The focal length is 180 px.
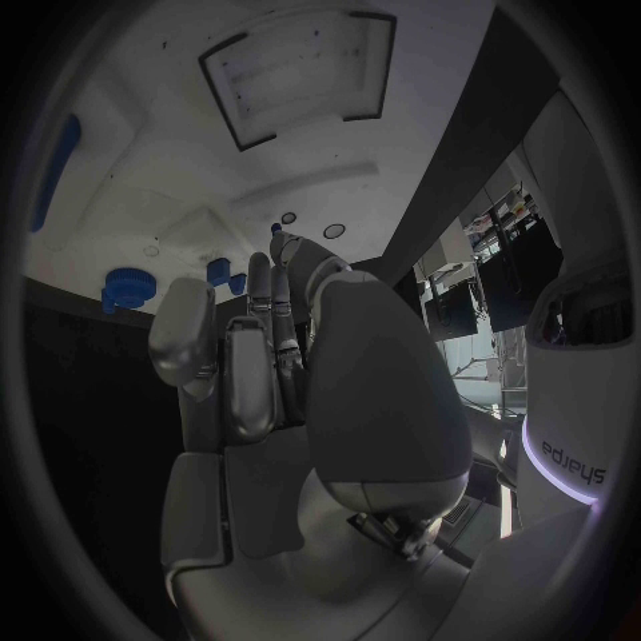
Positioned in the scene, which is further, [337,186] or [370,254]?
[370,254]

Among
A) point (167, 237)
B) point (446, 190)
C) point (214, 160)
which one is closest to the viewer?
point (214, 160)

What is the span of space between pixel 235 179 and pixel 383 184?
114mm

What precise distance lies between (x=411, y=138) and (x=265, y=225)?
0.123 meters

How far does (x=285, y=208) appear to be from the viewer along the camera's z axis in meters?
0.126

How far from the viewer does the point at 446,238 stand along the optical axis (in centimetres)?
124.3

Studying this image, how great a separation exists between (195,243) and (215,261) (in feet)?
0.096

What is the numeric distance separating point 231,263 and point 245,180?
8.7 cm

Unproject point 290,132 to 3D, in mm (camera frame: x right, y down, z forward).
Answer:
(-12, -68, 64)

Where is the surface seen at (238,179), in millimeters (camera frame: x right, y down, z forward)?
(-50, -73, 96)

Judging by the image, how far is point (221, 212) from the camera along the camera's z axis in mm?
115

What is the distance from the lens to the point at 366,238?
206 mm

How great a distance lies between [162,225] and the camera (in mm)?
99

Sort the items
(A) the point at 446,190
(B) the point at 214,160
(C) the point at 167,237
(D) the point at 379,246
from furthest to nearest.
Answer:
(D) the point at 379,246 > (A) the point at 446,190 > (C) the point at 167,237 > (B) the point at 214,160

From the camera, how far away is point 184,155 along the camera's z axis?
2.63 inches

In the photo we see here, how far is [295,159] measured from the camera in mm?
96

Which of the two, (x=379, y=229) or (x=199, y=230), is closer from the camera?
(x=199, y=230)

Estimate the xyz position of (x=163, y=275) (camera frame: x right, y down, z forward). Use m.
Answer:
(-0.168, -0.039, 0.154)

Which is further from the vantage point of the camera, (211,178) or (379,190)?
(379,190)

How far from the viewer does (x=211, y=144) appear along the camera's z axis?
0.226ft

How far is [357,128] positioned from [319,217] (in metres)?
0.070

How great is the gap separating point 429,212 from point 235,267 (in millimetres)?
234

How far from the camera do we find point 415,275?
158.4 centimetres
